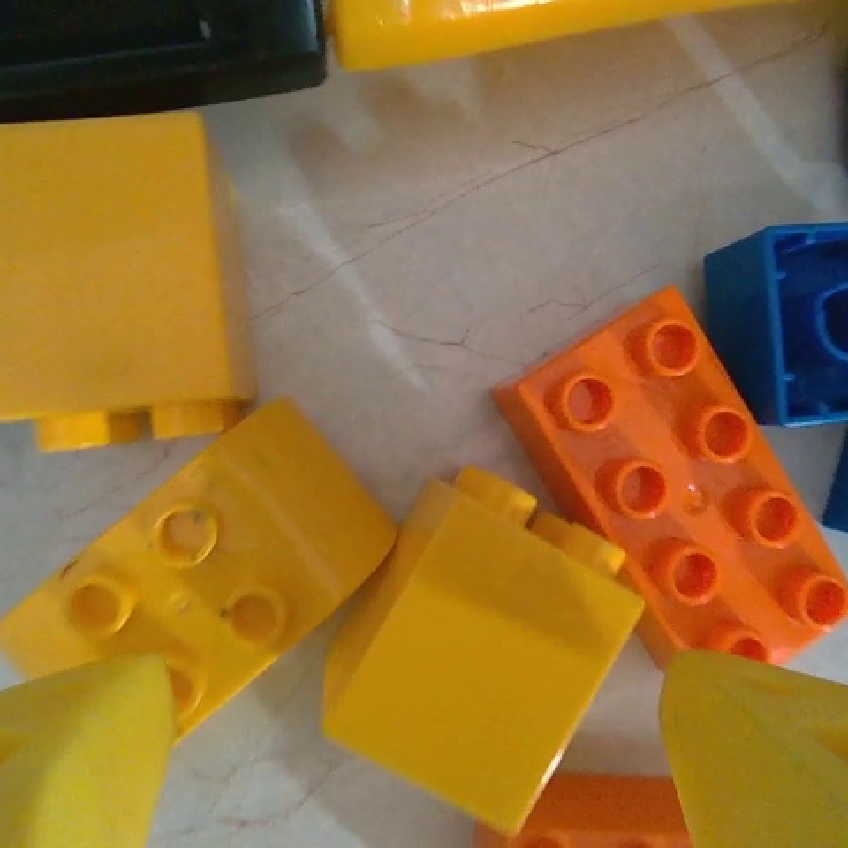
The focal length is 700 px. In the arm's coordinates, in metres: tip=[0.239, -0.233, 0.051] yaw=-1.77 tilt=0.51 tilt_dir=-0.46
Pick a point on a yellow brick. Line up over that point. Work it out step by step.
Yellow brick: pixel (474, 652)
Going straight down, the gripper lands at: (414, 683)
Error right in the image ≈ 0.008 m
Error up in the image ≈ 0.004 m
Image right, in the arm's axes = (cos(yaw), sin(yaw)) = (cos(-1.77), sin(-1.77)) = (-0.198, -0.980)
Image up, in the arm's axes = (-sin(yaw), cos(yaw)) = (0.980, -0.198)
Move = error right · image right + error up · image up = 0.008 · (-0.198, -0.980) + 0.004 · (0.980, -0.198) = (0.002, -0.009) m
New position = tip + move = (0.239, -0.233) + (0.002, -0.009) = (0.241, -0.242) m
Length of the move = √(0.002² + (-0.009)²) = 0.009 m
Lined up before moving (within 0.02 m)? 0.009 < 0.02, so yes
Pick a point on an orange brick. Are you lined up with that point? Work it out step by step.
Orange brick: pixel (638, 431)
Going straight down, the gripper lands at: (414, 683)
Error right in the image ≈ 0.038 m
Error up in the image ≈ 0.034 m
Image right, in the arm's axes = (cos(yaw), sin(yaw)) = (cos(-1.77), sin(-1.77)) = (-0.198, -0.980)
Image up, in the arm's axes = (-sin(yaw), cos(yaw)) = (0.980, -0.198)
Move = error right · image right + error up · image up = 0.038 · (-0.198, -0.980) + 0.034 · (0.980, -0.198) = (0.026, -0.044) m
New position = tip + move = (0.239, -0.233) + (0.026, -0.044) = (0.265, -0.277) m
Length of the move = √(0.026² + (-0.044)²) = 0.051 m
Lined up (within 0.02 m)? 0.051 ≥ 0.02, so no
